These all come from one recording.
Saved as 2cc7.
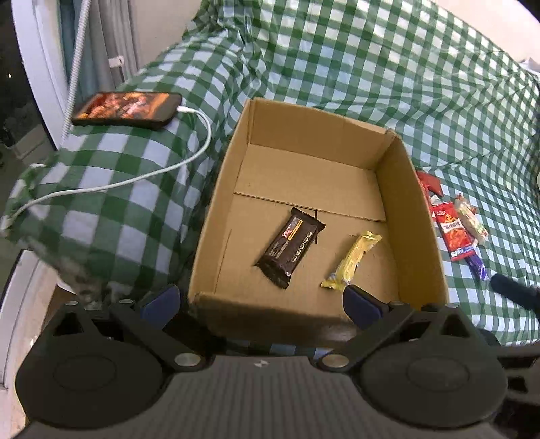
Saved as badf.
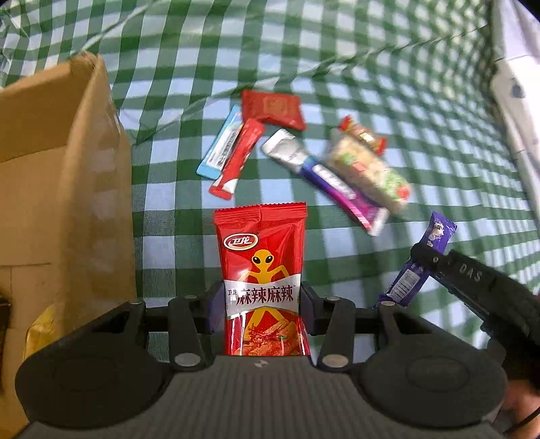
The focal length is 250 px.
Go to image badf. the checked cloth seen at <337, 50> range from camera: 31.7 cm
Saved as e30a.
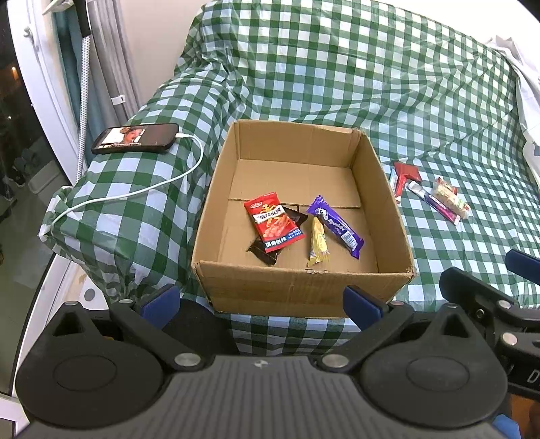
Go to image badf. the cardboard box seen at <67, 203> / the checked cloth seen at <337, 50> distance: 40.8 cm
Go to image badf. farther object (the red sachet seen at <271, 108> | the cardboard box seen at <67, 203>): The red sachet
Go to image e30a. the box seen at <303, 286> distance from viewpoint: 29.6 cm
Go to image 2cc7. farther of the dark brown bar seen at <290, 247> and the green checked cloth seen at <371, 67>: The green checked cloth
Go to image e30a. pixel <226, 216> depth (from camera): 45.1 cm
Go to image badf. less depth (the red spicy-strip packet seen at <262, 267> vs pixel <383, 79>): The red spicy-strip packet seen at <262, 267>
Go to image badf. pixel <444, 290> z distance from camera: 25.3 cm
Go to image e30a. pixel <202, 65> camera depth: 63.5 cm
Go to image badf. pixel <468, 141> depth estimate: 37.9 cm
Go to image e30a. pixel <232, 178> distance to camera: 50.8 cm
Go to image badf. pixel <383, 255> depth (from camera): 25.3 cm
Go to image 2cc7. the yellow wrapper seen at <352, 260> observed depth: 31.8 cm
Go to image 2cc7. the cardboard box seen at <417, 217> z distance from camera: 31.1 cm
